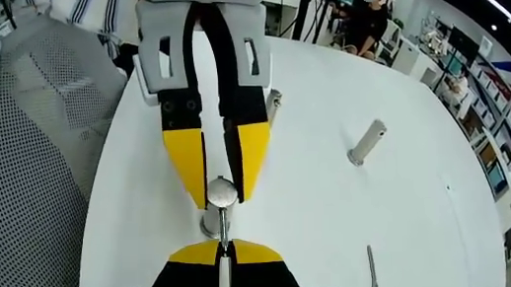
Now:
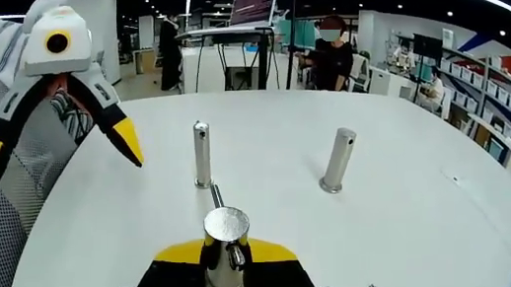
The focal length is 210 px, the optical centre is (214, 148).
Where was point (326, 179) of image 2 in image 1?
[353, 152]
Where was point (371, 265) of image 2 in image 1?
[371, 232]
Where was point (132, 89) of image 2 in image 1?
hidden
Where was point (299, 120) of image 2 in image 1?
[336, 85]
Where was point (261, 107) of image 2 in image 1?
[303, 61]
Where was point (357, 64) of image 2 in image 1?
[390, 30]
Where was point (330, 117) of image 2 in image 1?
[362, 89]
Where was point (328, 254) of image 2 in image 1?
[346, 214]
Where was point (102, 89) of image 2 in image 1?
moved
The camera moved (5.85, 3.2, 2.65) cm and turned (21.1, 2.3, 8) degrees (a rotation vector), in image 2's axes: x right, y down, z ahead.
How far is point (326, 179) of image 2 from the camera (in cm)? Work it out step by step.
Same point in image 1: (353, 152)
Lens distortion: too large to triangulate
Depth by eye ≈ 19.2 cm
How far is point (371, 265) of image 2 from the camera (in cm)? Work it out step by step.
Same point in image 1: (371, 232)
Lens distortion: too large to triangulate
Depth by eye ≈ 10.8 cm
